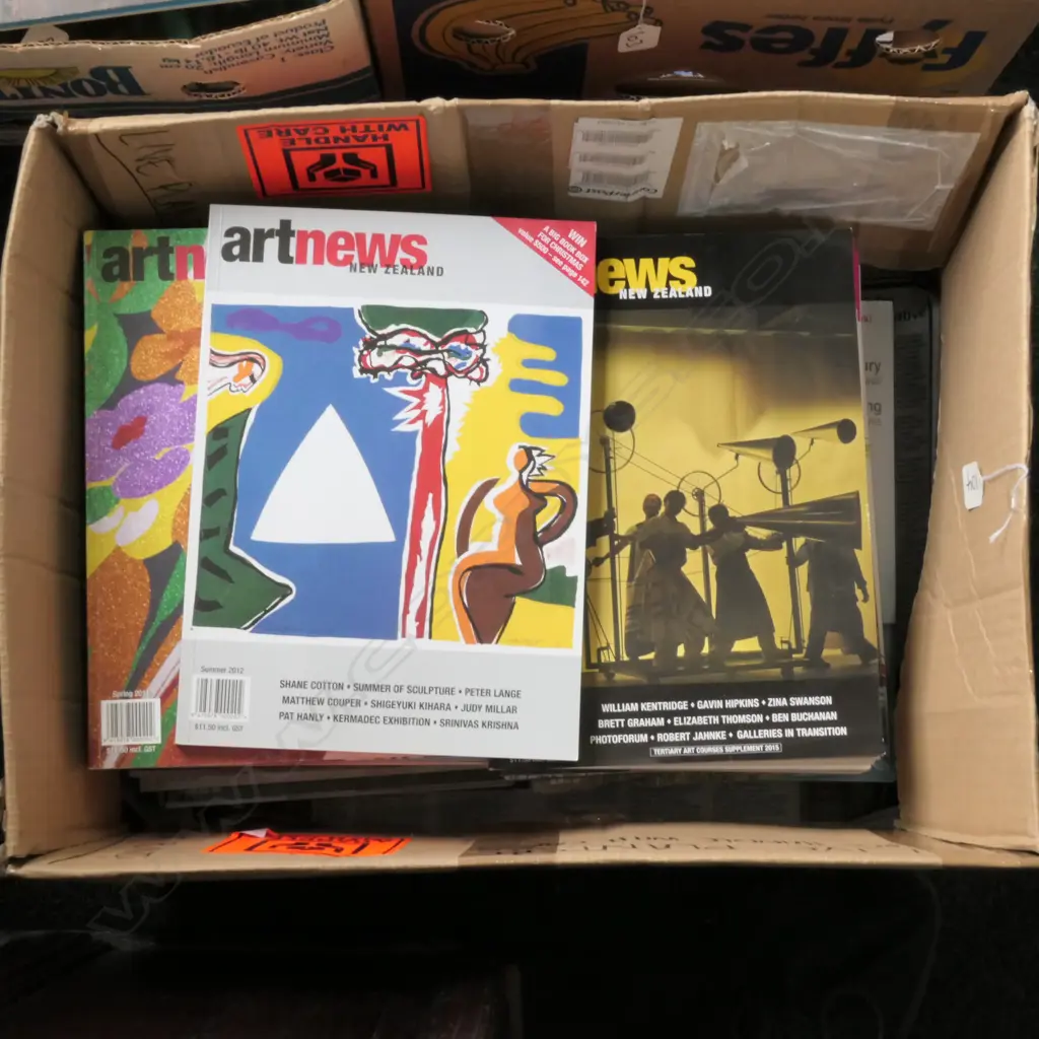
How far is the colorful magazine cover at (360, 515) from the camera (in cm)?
113.3
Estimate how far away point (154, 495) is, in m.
1.137
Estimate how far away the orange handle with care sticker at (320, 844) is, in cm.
112.7
